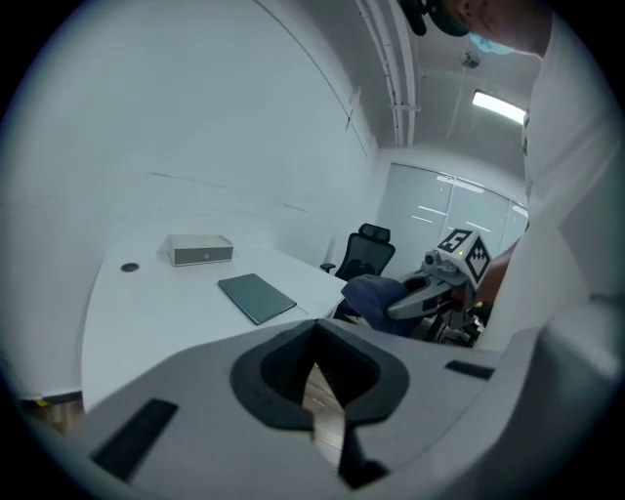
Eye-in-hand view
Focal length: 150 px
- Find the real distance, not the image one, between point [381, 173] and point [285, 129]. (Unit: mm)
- 2340 millimetres
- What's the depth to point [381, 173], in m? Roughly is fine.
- 2.42 metres
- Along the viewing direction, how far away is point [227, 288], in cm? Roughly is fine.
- 38 centimetres
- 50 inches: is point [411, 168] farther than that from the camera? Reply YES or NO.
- YES
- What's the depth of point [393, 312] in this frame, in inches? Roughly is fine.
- 7 inches
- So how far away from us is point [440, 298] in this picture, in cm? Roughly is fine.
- 17 centimetres
